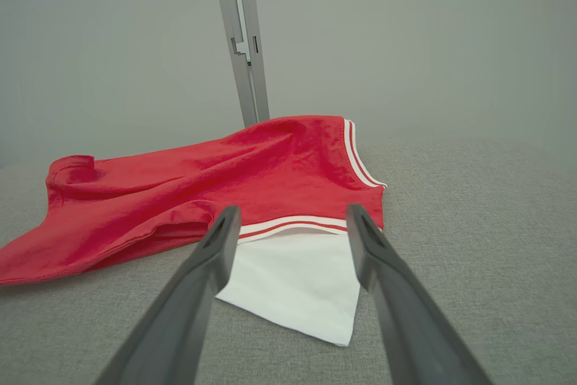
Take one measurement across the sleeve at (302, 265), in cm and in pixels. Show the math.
Physical size ≈ 9.0 cm
Edge pixels: (281, 326), (315, 229)
Apparent size = √((315 - 281)² + (326 - 229)²) = 103 px
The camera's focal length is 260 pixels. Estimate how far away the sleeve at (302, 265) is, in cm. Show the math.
Distance = focal length · physical size / apparent size = 260 · 9.0 / 103 = 22.7 cm
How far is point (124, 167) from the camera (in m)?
0.392
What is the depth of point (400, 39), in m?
0.592
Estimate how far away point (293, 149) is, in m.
0.372
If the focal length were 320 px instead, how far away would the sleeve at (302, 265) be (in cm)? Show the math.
Distance = focal length · physical size / apparent size = 320 · 9.0 / 103 = 28.0 cm
